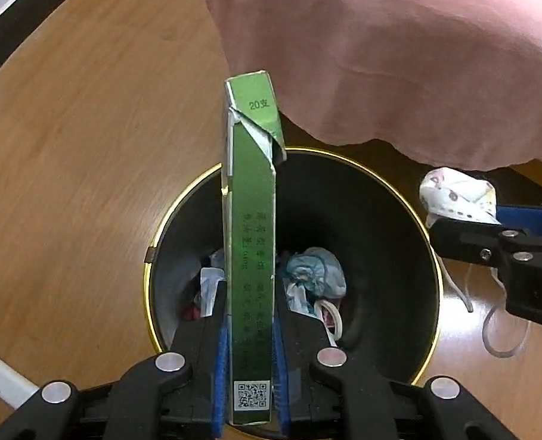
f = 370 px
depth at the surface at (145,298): 24.7 centimetres
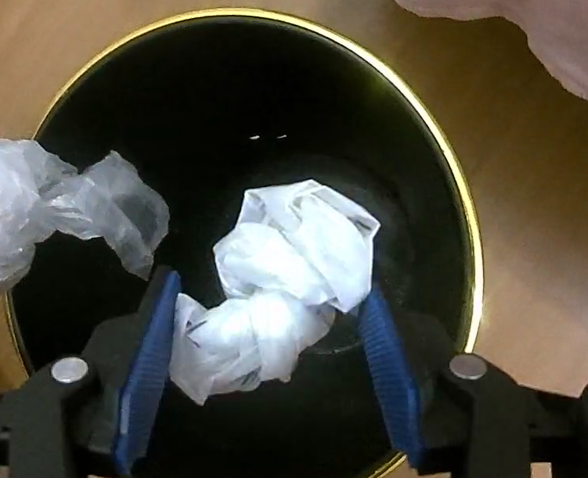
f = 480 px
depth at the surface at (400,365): 8.7 centimetres
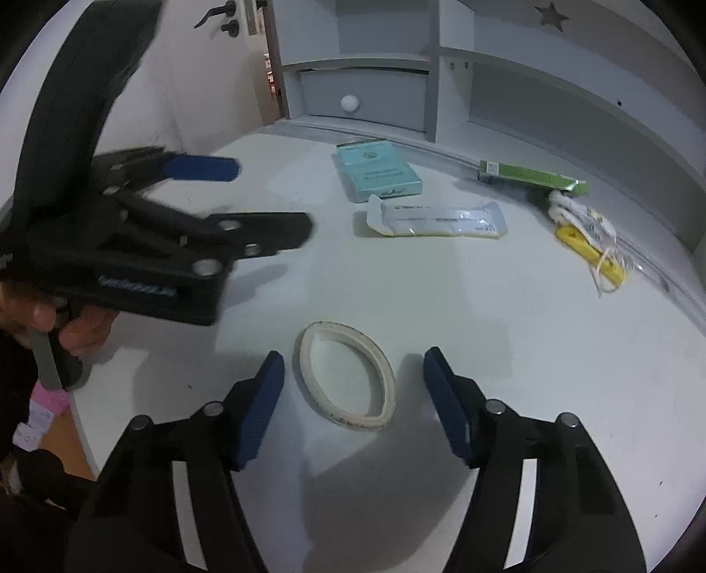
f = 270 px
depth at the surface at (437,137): 27.7 centimetres
